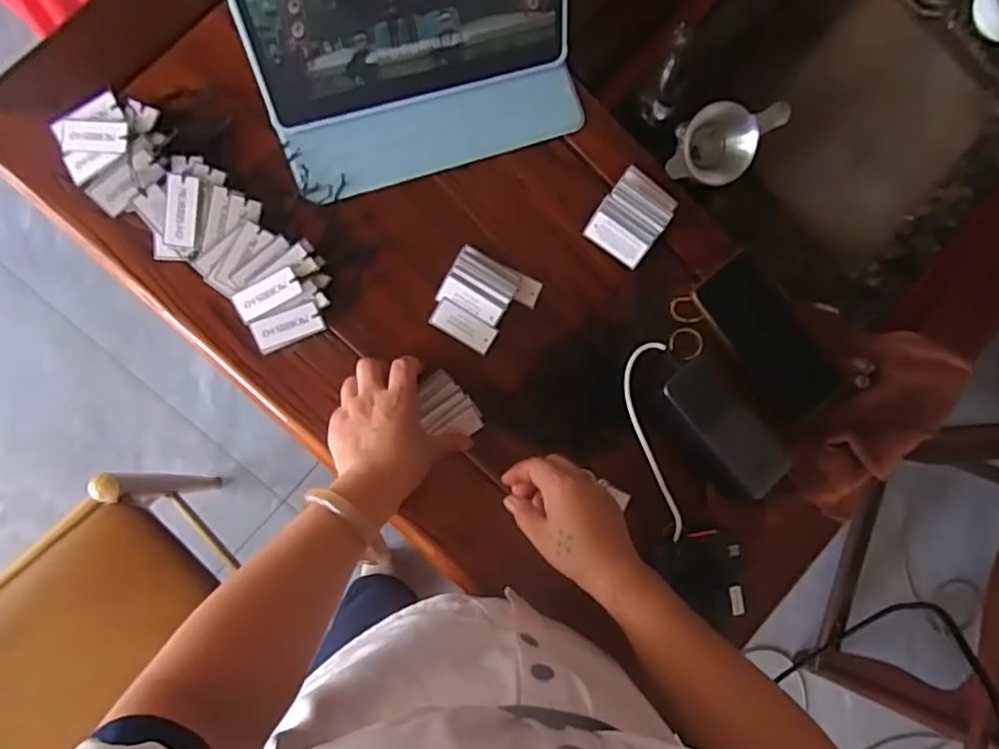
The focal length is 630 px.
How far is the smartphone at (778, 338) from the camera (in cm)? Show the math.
Edges: (715, 271), (817, 413)
Actual size parallel to the image plane ≈ 16.8 cm
Apparent size = √((817 − 715)² + (413 − 271)²) = 175 px
Distance from the camera = focal length × actual size ÷ apparent size = 630 × 16.8 ÷ 175 = 60.5 cm
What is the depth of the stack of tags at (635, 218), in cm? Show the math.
Edges: (657, 184), (605, 252)
Actual size parallel to the image plane ≈ 8.0 cm
Apparent size = √((657 − 605)² + (252 − 184)²) = 86 px
Distance from the camera = focal length × actual size ÷ apparent size = 630 × 8.0 ÷ 86 = 58.6 cm
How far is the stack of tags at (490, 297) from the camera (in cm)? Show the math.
Edges: (453, 260), (535, 305)
Actual size parallel to the image plane ≈ 8.3 cm
Apparent size = √((535 − 453)² + (305 − 260)²) = 94 px
Distance from the camera = focal length × actual size ÷ apparent size = 630 × 8.3 ÷ 94 = 55.6 cm
